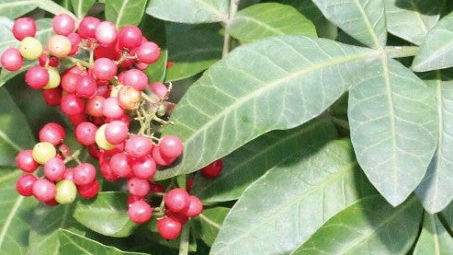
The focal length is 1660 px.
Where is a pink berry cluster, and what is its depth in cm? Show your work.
Position in the image: (101, 119)
Edges: (30, 17), (164, 238)
Size in the image = √((164 − 30)² + (238 − 17)²) = 258 px
Physical size ≈ 5.1 cm
Depth = focal length × physical size ÷ size in the image = 1660 × 5.1 ÷ 258 = 32.8 cm
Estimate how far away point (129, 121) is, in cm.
32.2
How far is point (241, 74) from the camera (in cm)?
30.9
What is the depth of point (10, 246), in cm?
34.3
